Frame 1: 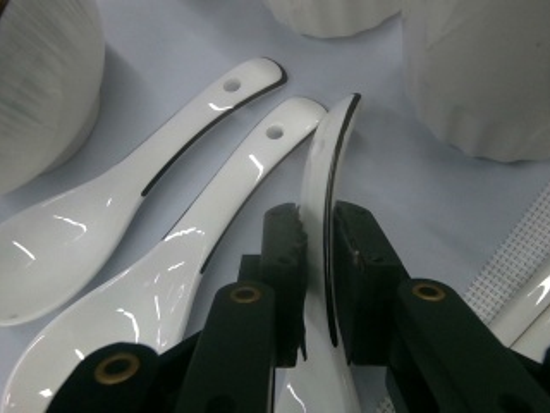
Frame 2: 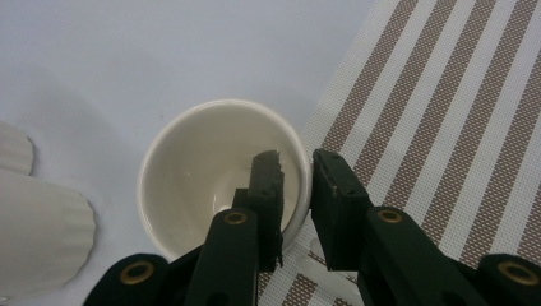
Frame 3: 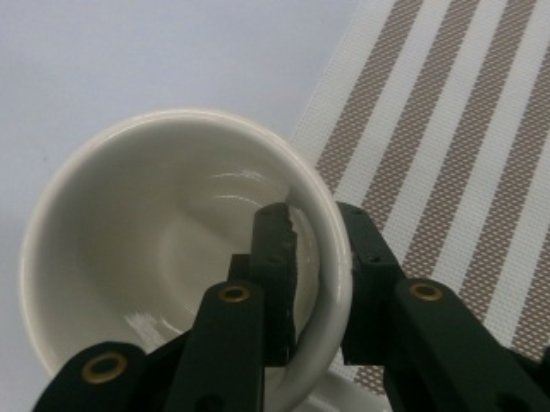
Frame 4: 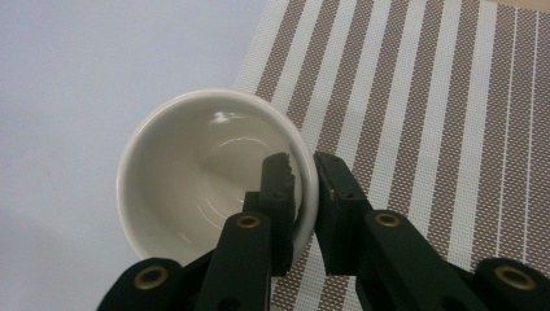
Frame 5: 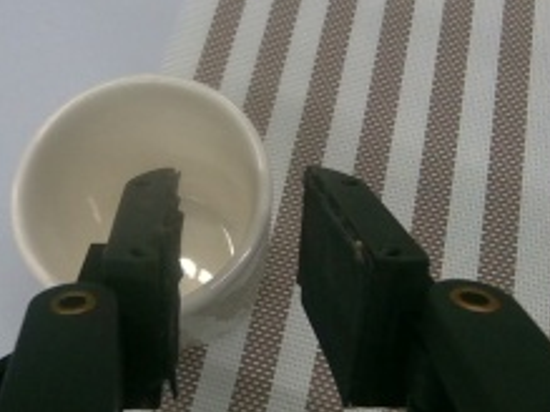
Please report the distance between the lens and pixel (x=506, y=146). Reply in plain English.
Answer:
In this image, the depth of pixel (x=506, y=146) is roughly 209 mm.
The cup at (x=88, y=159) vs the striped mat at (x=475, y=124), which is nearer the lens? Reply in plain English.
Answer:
Of the two, the cup at (x=88, y=159) and the striped mat at (x=475, y=124), the one nearest the camera is the cup.
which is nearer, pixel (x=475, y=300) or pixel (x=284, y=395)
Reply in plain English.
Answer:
Looking at pixel (x=475, y=300) and pixel (x=284, y=395), the camera sits closer to pixel (x=475, y=300).
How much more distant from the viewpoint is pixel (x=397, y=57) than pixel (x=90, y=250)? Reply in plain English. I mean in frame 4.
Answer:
Depth-wise, pixel (x=397, y=57) exceeds pixel (x=90, y=250) by 27 mm.
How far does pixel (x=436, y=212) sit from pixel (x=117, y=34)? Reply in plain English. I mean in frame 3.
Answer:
The actual distance between pixel (x=117, y=34) and pixel (x=436, y=212) is close to 158 mm.
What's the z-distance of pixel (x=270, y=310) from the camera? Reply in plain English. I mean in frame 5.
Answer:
Looking through the camera, pixel (x=270, y=310) is about 186 mm away.
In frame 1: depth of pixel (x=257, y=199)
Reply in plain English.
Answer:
Pixel (x=257, y=199) sits 128 mm from the camera.
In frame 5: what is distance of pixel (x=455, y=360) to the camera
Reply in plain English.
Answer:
The image puts pixel (x=455, y=360) at a depth of 67 mm.
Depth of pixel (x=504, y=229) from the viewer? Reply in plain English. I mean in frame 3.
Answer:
The camera sees pixel (x=504, y=229) at a depth of 143 mm.
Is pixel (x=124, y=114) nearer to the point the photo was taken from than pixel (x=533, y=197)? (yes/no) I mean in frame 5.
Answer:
Yes
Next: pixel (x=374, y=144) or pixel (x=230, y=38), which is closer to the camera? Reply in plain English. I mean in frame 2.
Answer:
For pixel (x=374, y=144) versus pixel (x=230, y=38), closer to the camera is pixel (x=374, y=144).
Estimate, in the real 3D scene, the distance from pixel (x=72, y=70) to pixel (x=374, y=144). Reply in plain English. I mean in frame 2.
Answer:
The estimated distance from pixel (x=374, y=144) to pixel (x=72, y=70) is 221 mm.
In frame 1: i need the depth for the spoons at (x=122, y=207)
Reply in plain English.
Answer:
The camera sees the spoons at (x=122, y=207) at a depth of 129 mm.
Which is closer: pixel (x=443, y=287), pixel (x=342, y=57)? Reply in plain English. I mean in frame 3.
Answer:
Of pixel (x=443, y=287) and pixel (x=342, y=57), the shallower in depth is pixel (x=443, y=287).
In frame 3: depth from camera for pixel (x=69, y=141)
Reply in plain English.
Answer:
Along the camera's viewing axis, pixel (x=69, y=141) is 156 mm out.
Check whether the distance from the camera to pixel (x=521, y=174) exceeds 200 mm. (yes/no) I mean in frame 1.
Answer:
No
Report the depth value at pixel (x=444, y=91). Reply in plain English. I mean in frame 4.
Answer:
The distance from the camera to pixel (x=444, y=91) is 171 mm.
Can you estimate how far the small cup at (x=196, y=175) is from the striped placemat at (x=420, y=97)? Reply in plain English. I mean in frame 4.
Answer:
Measured in 3D, the distance from the striped placemat at (x=420, y=97) to the small cup at (x=196, y=175) is 139 mm.
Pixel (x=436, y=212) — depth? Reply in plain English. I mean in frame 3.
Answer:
Pixel (x=436, y=212) is at a depth of 145 mm.
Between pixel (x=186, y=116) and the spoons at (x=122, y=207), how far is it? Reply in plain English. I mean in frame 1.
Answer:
Pixel (x=186, y=116) lies at a distance from the spoons at (x=122, y=207) of about 39 mm.
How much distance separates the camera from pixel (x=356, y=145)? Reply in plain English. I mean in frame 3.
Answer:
Pixel (x=356, y=145) appears at a camera distance of 153 mm.
